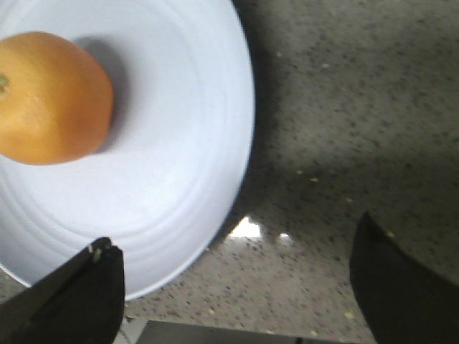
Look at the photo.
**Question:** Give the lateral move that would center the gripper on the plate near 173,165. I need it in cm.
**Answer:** 3.7cm to the left

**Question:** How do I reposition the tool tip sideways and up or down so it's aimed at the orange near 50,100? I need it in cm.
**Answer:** 9.2cm to the left, 3.8cm up

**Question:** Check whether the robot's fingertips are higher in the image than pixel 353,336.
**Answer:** Yes

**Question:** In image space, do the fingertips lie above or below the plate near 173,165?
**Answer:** Below

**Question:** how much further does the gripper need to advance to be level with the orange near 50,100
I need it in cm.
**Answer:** Around 8.0cm

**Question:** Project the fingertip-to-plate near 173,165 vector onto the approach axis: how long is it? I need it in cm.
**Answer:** Around 10.7cm

